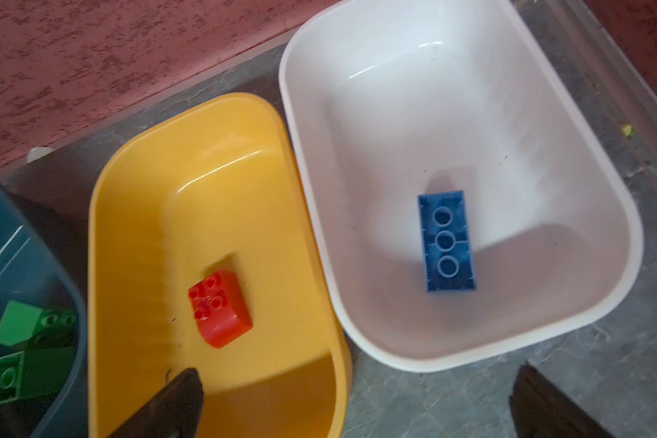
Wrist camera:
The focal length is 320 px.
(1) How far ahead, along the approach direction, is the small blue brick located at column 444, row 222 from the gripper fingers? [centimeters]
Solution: About 13.1 cm.
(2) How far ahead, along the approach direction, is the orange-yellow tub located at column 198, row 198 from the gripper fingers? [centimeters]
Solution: About 20.8 cm.
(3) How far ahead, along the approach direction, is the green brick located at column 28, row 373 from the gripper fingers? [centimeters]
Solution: About 10.5 cm.
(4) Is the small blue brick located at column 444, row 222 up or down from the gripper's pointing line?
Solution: For pointing at the small blue brick located at column 444, row 222, the required vertical shift in the end effector's frame is down.
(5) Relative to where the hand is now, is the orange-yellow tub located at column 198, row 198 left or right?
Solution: For the orange-yellow tub located at column 198, row 198, it's left.
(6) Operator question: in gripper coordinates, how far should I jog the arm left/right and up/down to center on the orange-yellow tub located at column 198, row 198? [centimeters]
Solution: Aligning the claw with the orange-yellow tub located at column 198, row 198 in the tool frame takes 13.9 cm to the left and 3.9 cm down.
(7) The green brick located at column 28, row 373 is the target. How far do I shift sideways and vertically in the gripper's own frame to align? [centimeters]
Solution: Aligning the claw with the green brick located at column 28, row 373 in the gripper frame takes 24.6 cm to the left and 13.0 cm down.
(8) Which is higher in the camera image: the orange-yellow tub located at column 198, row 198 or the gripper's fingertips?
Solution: The orange-yellow tub located at column 198, row 198 is higher in the camera image.
